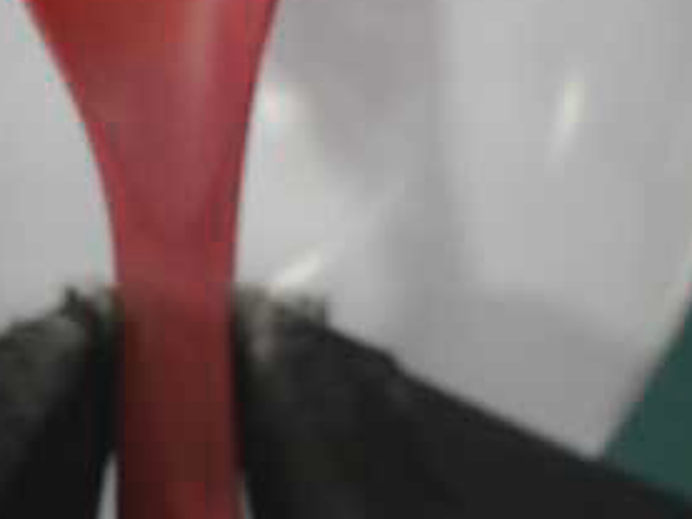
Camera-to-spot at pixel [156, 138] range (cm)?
16.9 cm
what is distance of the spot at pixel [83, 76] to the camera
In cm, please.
17.1 cm
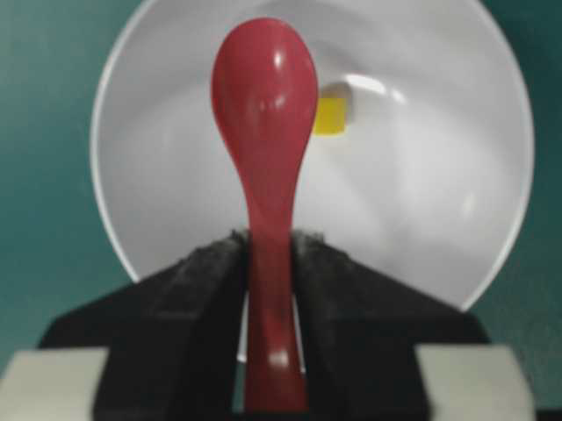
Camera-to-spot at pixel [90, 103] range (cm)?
27.3 cm
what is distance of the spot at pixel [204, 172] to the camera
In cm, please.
25.0 cm
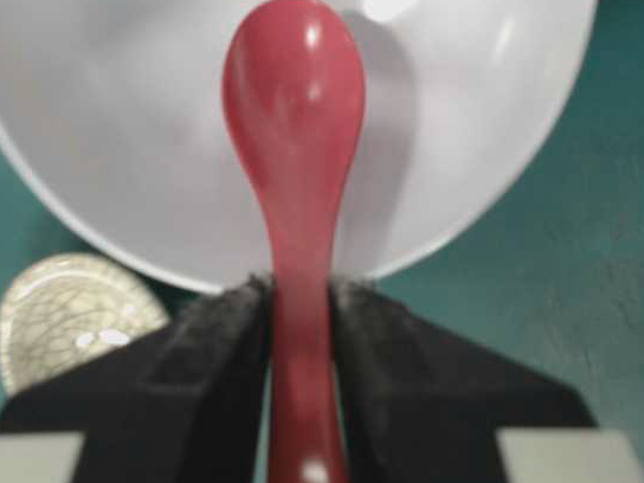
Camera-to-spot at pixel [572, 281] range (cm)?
25.3 cm
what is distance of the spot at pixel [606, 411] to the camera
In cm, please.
26.0 cm
